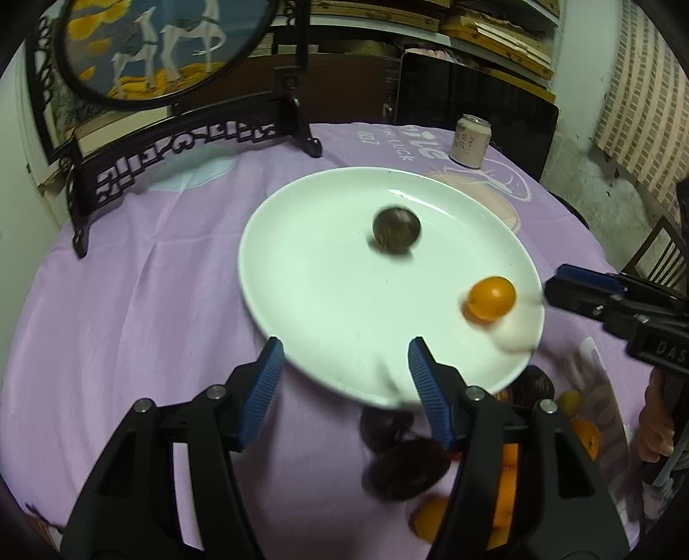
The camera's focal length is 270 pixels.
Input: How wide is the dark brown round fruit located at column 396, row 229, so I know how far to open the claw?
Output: 1.7 inches
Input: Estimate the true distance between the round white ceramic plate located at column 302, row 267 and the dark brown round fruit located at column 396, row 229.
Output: 3.3 inches
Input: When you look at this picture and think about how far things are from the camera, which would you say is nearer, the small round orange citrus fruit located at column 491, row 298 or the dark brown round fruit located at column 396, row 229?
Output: The small round orange citrus fruit
